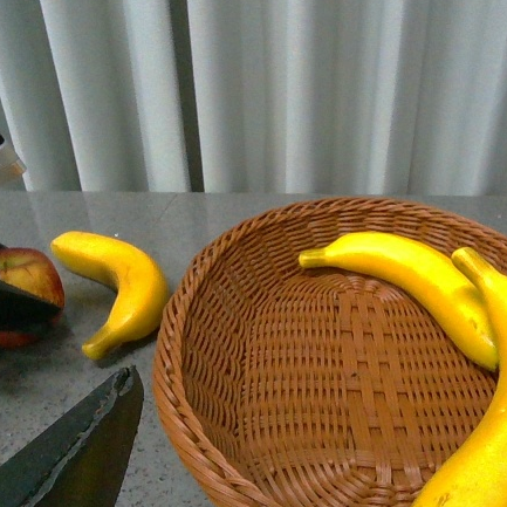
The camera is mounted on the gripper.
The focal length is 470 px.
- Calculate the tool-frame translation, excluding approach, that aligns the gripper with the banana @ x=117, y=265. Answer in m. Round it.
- Left: 0.14 m / down: 0.12 m
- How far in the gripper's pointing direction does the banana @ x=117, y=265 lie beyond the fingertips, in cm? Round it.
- 26 cm
